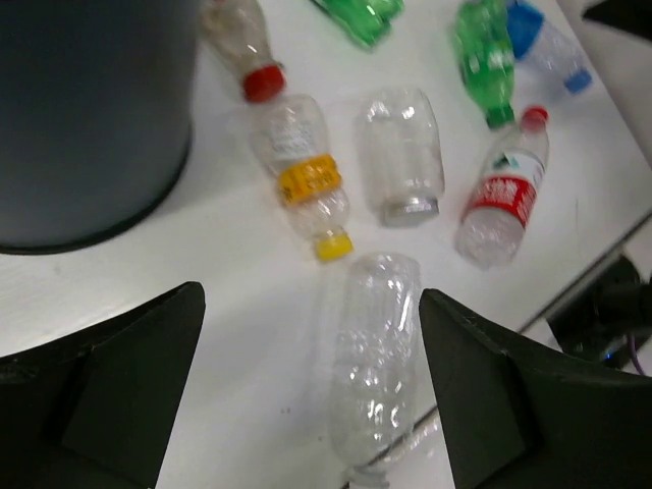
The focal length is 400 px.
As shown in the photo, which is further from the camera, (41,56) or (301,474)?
(301,474)

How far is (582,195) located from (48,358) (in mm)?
654

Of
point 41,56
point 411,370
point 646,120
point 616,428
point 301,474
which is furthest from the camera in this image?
point 646,120

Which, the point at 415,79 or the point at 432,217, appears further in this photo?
the point at 415,79

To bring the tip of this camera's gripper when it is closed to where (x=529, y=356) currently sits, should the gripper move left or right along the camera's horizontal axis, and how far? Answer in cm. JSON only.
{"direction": "right", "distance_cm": 4.7}

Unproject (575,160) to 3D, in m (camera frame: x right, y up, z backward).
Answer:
(0.364, 0.129, -0.580)

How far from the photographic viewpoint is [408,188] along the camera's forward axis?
43.3cm

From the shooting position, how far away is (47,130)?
15.9 cm

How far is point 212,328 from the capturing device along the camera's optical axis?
1.083 feet

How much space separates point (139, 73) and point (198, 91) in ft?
0.726

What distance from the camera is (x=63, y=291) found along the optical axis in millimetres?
295

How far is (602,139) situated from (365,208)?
461mm

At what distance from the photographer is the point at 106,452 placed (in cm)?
8.5

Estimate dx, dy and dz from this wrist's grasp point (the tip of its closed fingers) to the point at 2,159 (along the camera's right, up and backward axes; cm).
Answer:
(-12.9, 5.4, -1.6)

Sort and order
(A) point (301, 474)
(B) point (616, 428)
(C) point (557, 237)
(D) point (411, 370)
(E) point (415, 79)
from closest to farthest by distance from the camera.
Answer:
1. (B) point (616, 428)
2. (A) point (301, 474)
3. (D) point (411, 370)
4. (E) point (415, 79)
5. (C) point (557, 237)

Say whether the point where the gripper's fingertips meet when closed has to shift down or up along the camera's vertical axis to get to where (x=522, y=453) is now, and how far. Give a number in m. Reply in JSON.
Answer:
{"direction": "down", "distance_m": 0.020}

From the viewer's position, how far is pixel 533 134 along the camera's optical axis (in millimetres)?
507

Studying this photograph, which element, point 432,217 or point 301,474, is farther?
point 432,217

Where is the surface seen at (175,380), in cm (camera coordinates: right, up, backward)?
(-4.6, -4.1, -12.3)

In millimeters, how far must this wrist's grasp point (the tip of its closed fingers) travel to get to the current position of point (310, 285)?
224

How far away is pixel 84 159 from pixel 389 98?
14.10 inches

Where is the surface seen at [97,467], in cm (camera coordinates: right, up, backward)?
(-4.8, -4.6, -8.3)

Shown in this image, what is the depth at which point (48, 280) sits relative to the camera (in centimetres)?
29.3

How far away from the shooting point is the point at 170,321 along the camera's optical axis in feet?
0.388

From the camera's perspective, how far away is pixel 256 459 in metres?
0.320

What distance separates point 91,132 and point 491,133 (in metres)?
0.481

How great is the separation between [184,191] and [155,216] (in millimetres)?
34
